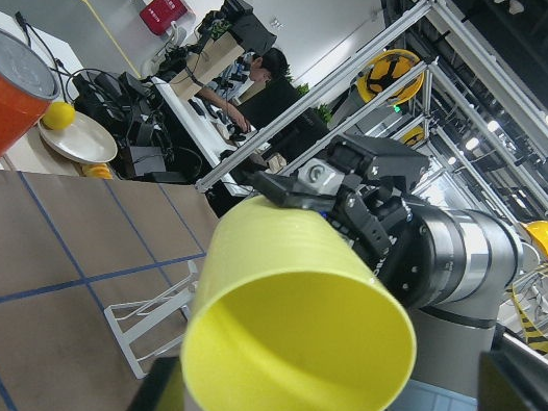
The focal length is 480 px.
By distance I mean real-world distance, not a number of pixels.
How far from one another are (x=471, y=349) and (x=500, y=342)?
0.352ft

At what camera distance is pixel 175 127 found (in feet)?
7.05

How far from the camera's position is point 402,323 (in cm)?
16.0

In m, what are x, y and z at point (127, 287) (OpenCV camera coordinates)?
(-0.278, 0.156, 0.934)

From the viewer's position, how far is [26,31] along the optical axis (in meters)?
1.45

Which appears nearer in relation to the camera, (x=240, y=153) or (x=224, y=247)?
(x=224, y=247)

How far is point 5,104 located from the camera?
0.81 m

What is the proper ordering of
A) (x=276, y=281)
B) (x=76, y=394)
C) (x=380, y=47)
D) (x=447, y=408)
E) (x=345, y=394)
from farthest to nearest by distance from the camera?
1. (x=380, y=47)
2. (x=76, y=394)
3. (x=447, y=408)
4. (x=276, y=281)
5. (x=345, y=394)

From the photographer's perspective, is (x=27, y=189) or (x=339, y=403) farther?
(x=27, y=189)

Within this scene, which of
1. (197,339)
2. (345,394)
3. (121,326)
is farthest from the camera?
(121,326)

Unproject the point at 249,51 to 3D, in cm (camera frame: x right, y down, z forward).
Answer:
(-12.5, -79.0, 245.8)

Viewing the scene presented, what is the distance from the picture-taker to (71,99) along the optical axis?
1357 mm

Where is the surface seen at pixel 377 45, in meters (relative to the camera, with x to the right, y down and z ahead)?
(0.304, -0.470, 1.394)

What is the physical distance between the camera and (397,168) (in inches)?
9.57

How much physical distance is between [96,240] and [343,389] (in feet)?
2.79

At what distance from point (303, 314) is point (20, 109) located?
31.55 inches

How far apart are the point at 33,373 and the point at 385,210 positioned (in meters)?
0.58

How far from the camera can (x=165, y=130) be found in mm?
1522

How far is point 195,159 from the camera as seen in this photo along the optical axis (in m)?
1.58

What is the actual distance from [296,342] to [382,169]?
0.304ft

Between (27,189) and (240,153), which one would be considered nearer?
(27,189)

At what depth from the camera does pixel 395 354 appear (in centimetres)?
16.9

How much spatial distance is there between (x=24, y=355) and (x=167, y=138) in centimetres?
96.0
